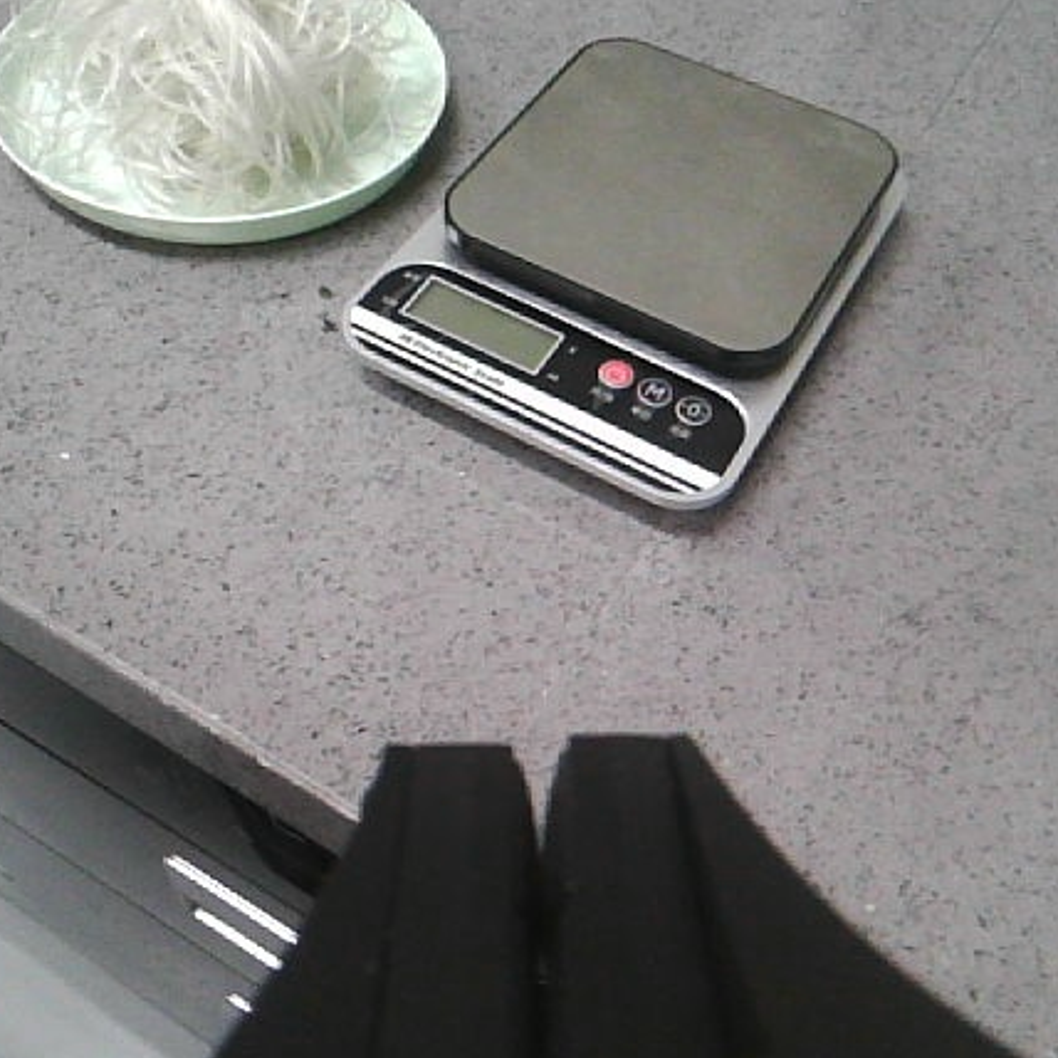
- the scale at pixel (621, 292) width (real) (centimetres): 14
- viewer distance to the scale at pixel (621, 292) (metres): 0.42
